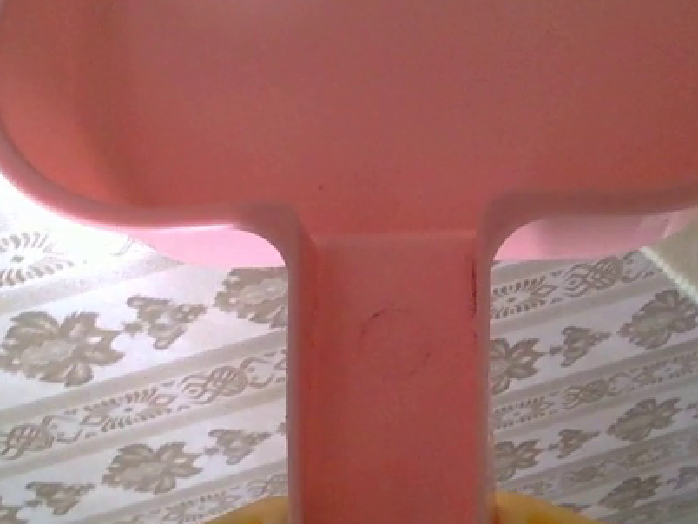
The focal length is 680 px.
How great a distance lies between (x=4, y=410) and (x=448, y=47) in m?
0.416

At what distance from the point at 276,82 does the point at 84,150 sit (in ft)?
0.124

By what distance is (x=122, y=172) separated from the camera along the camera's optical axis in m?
0.130

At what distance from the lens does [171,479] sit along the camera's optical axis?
20.65 inches

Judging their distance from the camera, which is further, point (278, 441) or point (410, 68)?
point (278, 441)

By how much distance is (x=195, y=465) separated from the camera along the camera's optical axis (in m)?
0.519

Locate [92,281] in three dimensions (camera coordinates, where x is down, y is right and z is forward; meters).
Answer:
(0.011, -0.144, 0.388)

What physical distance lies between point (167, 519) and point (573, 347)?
1.165 feet

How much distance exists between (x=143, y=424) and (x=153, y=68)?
0.385 m

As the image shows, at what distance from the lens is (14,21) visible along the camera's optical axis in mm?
117

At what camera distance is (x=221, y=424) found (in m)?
0.492

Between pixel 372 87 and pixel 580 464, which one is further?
pixel 580 464

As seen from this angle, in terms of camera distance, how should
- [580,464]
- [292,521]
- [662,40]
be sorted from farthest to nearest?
[580,464] > [662,40] > [292,521]

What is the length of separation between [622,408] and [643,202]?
1.824 ft

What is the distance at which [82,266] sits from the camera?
380 mm

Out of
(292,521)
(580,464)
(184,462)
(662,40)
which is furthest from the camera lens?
(580,464)

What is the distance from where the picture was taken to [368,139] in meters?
0.129

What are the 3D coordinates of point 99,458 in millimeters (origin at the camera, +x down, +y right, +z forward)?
(141, -178, 492)

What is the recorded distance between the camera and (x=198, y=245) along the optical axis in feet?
0.332

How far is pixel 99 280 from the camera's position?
388mm

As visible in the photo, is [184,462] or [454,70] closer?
[454,70]

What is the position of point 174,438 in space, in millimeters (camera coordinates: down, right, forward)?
(126, -125, 492)
